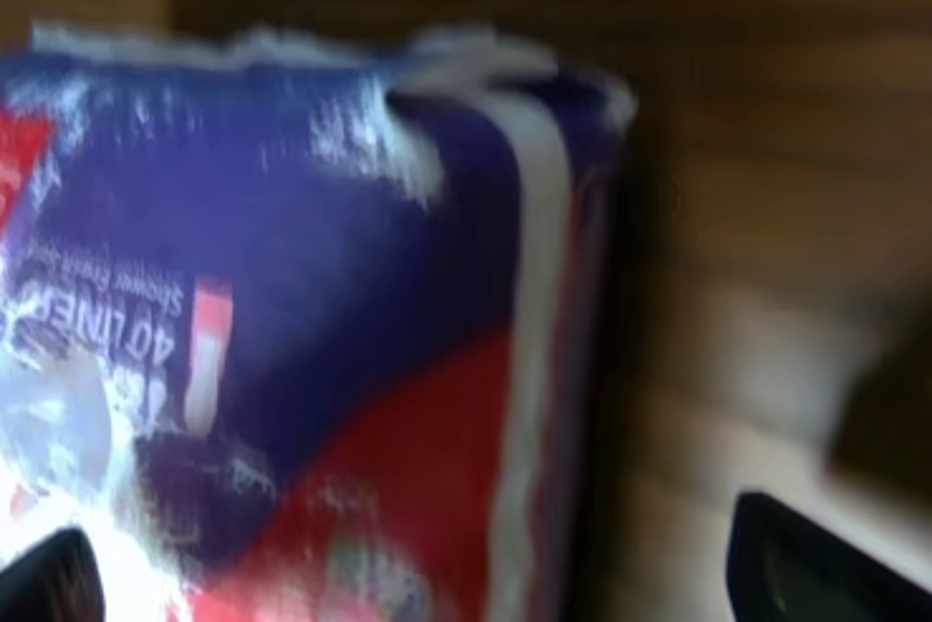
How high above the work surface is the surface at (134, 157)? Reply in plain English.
It's 5.4 centimeters up.
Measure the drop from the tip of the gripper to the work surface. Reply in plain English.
The drop is 4.5 centimeters.
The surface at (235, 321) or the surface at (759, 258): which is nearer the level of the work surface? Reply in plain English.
The surface at (759, 258) is lower.
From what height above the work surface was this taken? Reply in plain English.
It's 10.1 centimeters up.
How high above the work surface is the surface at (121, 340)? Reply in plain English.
It's 6.0 centimeters up.
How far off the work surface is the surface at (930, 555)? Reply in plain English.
It's 0.0 centimeters up.
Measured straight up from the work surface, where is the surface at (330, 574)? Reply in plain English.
Its height is 5.3 centimeters.
